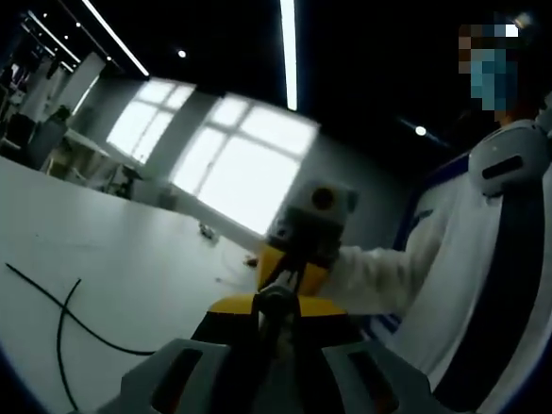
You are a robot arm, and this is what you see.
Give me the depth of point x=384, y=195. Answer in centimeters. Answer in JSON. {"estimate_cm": 239.9}
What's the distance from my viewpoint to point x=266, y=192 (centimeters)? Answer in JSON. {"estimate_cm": 258.1}
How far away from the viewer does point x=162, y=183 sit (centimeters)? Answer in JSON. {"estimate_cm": 265.5}
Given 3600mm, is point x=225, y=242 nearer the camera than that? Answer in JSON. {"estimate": true}
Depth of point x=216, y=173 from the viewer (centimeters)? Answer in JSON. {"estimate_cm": 266.7}
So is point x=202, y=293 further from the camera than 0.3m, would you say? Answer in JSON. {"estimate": true}
